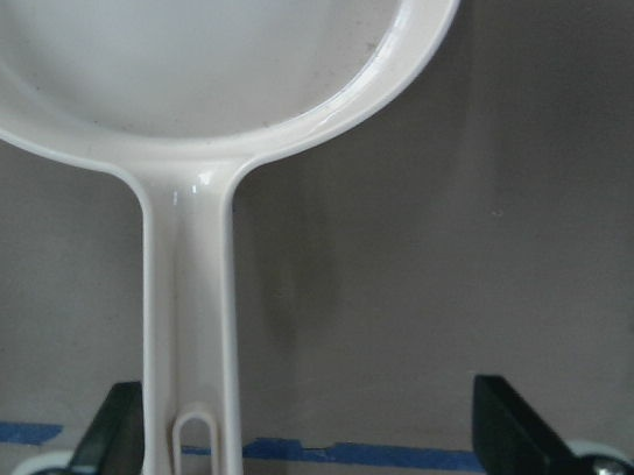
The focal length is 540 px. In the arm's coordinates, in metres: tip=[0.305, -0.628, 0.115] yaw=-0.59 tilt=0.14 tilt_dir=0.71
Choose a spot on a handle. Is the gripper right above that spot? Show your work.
Handle: pixel (189, 375)
Where the gripper would land: (279, 313)
Gap right in the image: about -0.040 m
Gap up in the image: about -0.014 m
Image right, in the arm's axes = (cos(yaw), sin(yaw)) = (cos(-0.59), sin(-0.59)) = (0.831, -0.556)
Image up, in the arm's axes = (-sin(yaw), cos(yaw)) = (0.556, 0.831)
Move = gap right * image right + gap up * image up = -0.040 * (0.831, -0.556) + (-0.014) * (0.556, 0.831) = (-0.041, 0.011) m
New position = tip + move = (0.305, -0.628) + (-0.041, 0.011) = (0.264, -0.617) m
Length of the move = sqrt((-0.041)^2 + 0.011^2) = 0.042 m
Lined up (within 0.02 m)? 0.042 >= 0.02, so no
